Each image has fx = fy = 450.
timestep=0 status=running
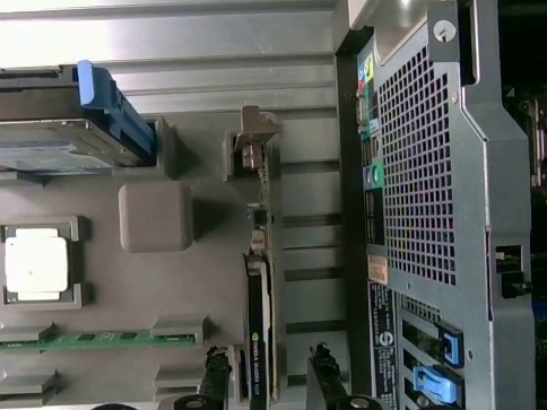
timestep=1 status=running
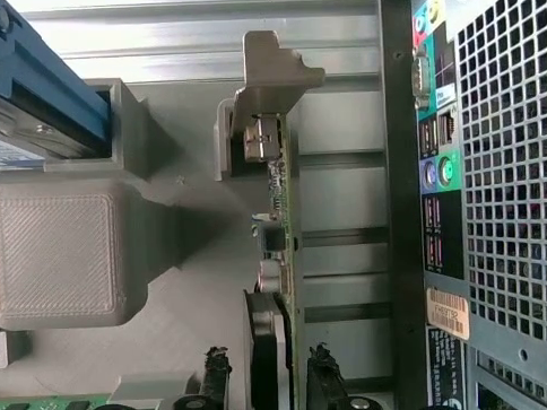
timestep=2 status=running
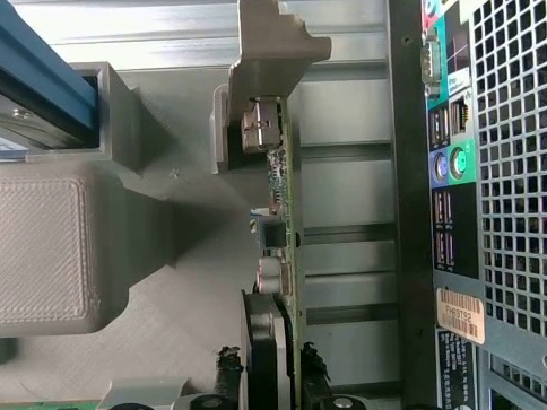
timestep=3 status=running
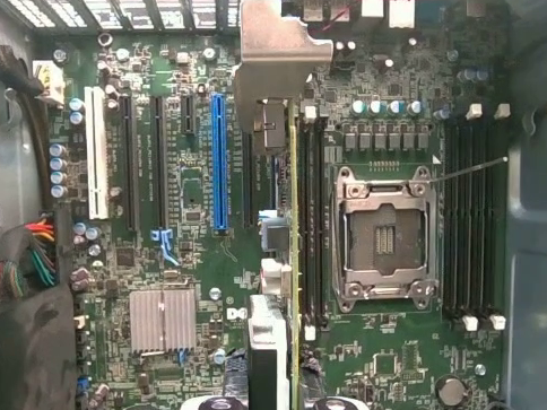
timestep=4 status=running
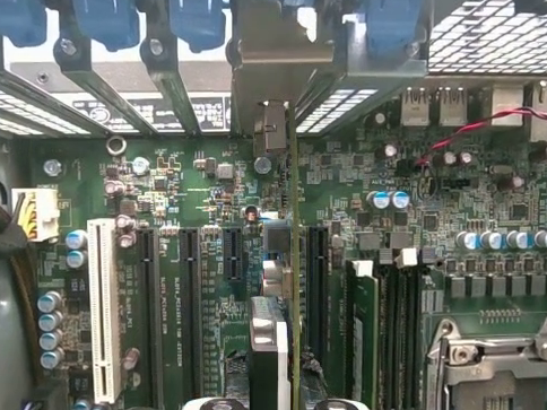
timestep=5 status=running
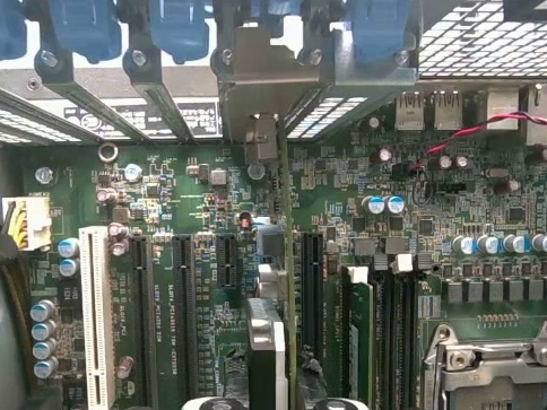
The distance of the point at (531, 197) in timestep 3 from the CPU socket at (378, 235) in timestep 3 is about 10.4 centimetres.
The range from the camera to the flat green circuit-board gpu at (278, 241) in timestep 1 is 15.0 centimetres.
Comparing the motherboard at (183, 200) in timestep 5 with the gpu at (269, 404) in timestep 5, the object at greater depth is the motherboard.
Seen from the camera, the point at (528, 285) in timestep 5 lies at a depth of 22.4 centimetres.
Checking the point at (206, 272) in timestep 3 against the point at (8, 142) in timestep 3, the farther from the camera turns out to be the point at (206, 272) in timestep 3.
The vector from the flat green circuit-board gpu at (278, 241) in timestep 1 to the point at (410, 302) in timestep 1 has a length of 10.1 centimetres.
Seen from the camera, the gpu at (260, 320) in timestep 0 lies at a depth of 24.6 centimetres.
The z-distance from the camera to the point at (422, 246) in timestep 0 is 22.8 centimetres.
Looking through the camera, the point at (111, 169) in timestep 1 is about 18.5 centimetres away.
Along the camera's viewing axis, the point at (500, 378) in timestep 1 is 19.0 centimetres out.
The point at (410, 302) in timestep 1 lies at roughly 21.9 centimetres from the camera.
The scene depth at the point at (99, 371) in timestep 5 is 19.6 centimetres.
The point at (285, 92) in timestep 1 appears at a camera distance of 11.4 centimetres.
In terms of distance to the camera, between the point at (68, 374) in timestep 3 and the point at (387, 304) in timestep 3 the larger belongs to the point at (387, 304) in timestep 3.
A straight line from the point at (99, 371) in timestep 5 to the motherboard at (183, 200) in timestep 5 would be 8.8 centimetres long.
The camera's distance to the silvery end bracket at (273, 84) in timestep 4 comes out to 12.2 centimetres.
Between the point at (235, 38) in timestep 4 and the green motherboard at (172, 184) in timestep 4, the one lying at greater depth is the green motherboard at (172, 184) in timestep 4.
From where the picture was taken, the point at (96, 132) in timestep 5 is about 18.5 centimetres away.
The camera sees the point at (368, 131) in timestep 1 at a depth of 23.7 centimetres.
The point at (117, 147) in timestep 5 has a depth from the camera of 20.8 centimetres.
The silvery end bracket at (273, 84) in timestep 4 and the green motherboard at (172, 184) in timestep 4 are 10.6 centimetres apart.
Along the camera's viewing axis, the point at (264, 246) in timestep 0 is 25.0 centimetres out.
